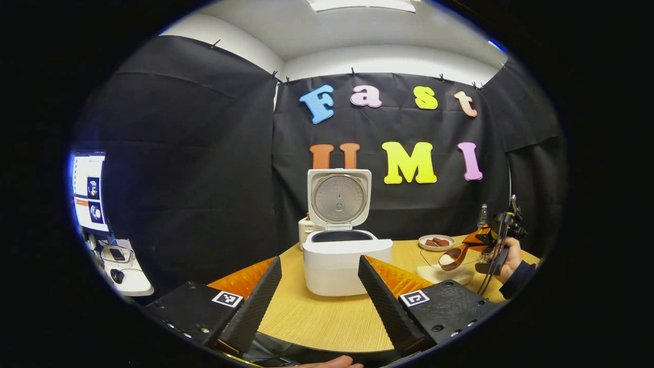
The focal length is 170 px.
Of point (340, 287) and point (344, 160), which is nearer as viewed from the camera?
point (340, 287)

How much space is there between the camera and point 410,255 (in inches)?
24.16

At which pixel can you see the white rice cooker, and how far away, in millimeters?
(340, 256), 344 millimeters

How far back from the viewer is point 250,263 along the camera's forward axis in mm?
863

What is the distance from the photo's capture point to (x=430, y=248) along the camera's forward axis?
628mm

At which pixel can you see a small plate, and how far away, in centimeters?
(436, 241), 69.8 centimeters

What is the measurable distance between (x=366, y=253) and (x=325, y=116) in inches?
41.94

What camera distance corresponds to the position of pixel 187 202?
0.58 metres

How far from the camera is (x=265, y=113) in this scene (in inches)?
40.66

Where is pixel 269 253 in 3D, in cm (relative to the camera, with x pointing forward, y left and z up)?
(102.4, 40.8, -55.4)

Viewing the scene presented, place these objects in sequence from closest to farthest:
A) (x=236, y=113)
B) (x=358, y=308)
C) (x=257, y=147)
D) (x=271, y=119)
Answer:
(x=358, y=308) < (x=236, y=113) < (x=257, y=147) < (x=271, y=119)

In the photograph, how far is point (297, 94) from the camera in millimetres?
1138

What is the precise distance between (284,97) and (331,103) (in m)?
0.40

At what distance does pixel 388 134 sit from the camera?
102.8cm

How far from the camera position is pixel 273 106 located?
1095 mm

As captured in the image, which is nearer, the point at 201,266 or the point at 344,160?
the point at 201,266

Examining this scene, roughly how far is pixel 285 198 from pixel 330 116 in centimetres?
73.5

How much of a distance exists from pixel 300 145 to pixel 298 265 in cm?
86.2

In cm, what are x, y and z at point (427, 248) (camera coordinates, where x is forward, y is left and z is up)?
(64.2, -49.2, -35.4)

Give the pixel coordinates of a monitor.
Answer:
(89, 190)

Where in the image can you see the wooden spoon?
(454, 255)
